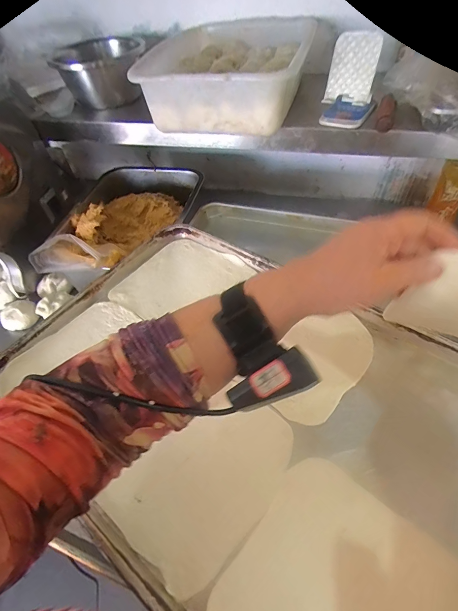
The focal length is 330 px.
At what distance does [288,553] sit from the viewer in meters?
0.306

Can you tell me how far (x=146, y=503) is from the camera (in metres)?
0.344

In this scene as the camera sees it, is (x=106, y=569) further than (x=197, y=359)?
Yes

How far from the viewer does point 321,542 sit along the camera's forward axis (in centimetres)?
30.8

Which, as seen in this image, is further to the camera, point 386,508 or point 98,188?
point 98,188

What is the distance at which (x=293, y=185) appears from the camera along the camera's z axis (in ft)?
3.236

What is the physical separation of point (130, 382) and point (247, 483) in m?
0.189

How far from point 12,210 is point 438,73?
78.2 cm

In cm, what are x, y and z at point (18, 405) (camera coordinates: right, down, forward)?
(-14.2, 6.8, 22.0)

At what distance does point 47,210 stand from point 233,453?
680 millimetres

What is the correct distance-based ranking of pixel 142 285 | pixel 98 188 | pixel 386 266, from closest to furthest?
pixel 386 266 < pixel 142 285 < pixel 98 188

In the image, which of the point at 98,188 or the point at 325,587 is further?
the point at 98,188

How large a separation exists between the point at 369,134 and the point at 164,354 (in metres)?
0.510

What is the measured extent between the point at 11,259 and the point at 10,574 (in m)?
0.605

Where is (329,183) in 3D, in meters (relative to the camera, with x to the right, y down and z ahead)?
(0.274, -0.333, 0.893)

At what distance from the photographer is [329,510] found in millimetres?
323

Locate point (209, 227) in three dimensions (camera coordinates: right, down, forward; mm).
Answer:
(-39, -159, 670)

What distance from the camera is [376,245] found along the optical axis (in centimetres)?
23.5

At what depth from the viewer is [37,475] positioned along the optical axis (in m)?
0.199

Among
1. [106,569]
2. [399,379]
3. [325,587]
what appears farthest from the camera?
[399,379]

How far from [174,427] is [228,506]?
131 mm

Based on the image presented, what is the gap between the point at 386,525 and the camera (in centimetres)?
31.1

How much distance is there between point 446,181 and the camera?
2.304 ft
